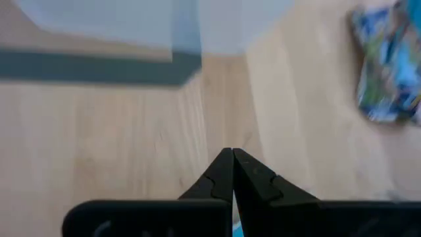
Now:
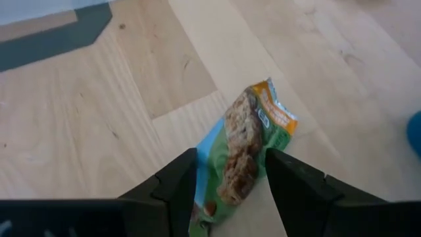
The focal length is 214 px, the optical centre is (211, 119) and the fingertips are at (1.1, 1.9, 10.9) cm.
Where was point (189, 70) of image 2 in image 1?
[249, 145]
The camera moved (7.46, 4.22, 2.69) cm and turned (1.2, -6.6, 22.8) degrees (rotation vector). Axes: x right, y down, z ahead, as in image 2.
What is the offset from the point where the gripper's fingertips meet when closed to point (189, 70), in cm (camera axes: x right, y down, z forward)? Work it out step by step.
Match in image 1: (249, 145)
Lens distortion: small
Without the rotation = (249, 145) rotated by (-1.2, 6.6, -22.8) degrees = (283, 128)
Disparity in x = 283 − 189 = 94 px
Pixels from centre = 283 − 211 = 72 px
Depth = (focal length × move right − pixels from centre × move ahead) / disparity = (214 × 7.46 − 72 × 2.69) / 94 = (1596.44 − 193.68) / 94 = 1402.76 / 94 = 14.9 cm
Right of the camera = (x − centre x) × depth / focal length = (189 − 211) × 14.9 / 214 = -1.5 cm
Down from the camera = (y − centre y) × depth / focal length = (70 − 119) × 14.9 / 214 = -3.4 cm
From the fingertips = (right, down, depth) − fingertips = (-1.5, -3.4, 14.9) − (1.1, 1.9, 10.9) = (-2.6, -5.3, 4.0) cm
Between the fingers? no
